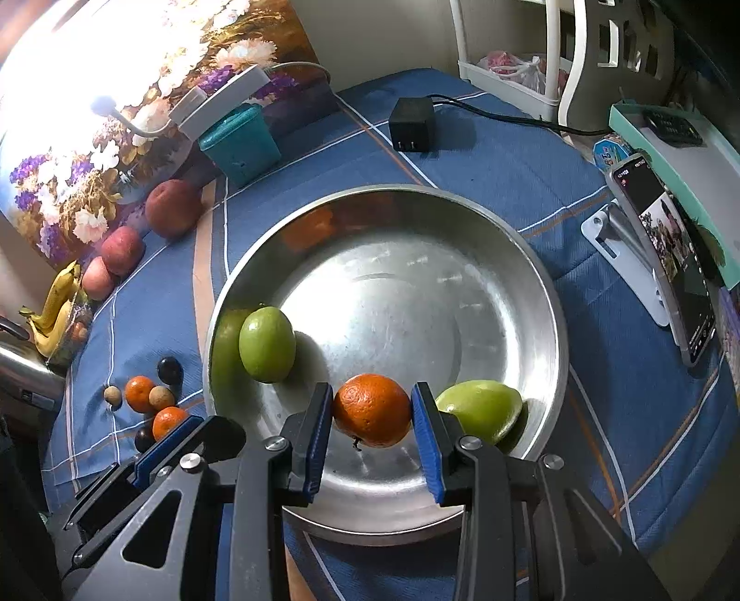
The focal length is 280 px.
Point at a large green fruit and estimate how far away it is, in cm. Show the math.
Pixel: (266, 336)
Opposite edges: (267, 306), (267, 383)
Size in the image = 383 - 306 = 77 px
Real size ~ 5.0 cm
Depth = focal length * real size / size in the image = 280 * 5.0 / 77 = 18.2 cm
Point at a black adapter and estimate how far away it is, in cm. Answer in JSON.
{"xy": [412, 118], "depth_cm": 22.1}
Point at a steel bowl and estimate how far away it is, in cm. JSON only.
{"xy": [410, 285], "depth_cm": 19.8}
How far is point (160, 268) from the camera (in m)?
0.286
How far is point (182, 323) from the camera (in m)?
0.236
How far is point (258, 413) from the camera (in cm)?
18.2
